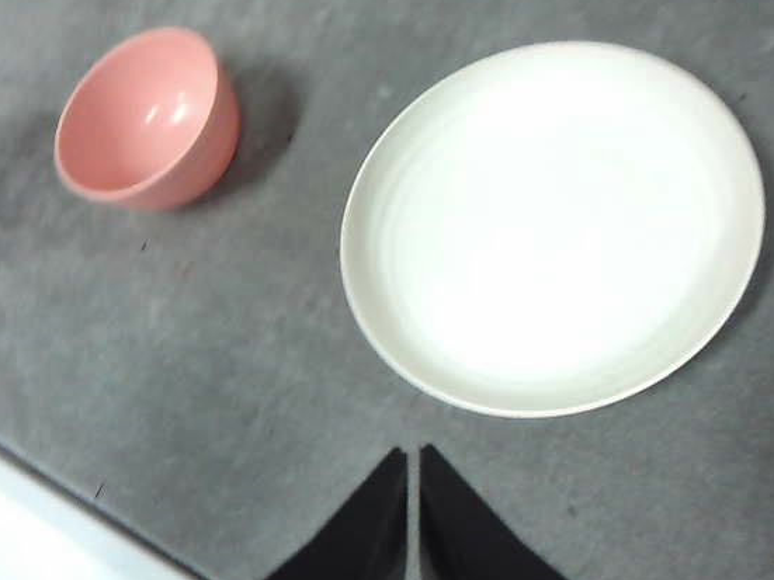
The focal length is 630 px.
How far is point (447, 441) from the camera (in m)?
0.31
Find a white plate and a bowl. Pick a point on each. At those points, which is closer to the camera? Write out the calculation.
White plate: at (554, 219), depth ≈ 32.6 cm
Bowl: at (148, 131), depth ≈ 42.7 cm
Compare the depths: 32.6 < 42.7
Answer: white plate
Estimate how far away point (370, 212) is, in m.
0.35
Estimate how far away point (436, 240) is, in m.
0.34
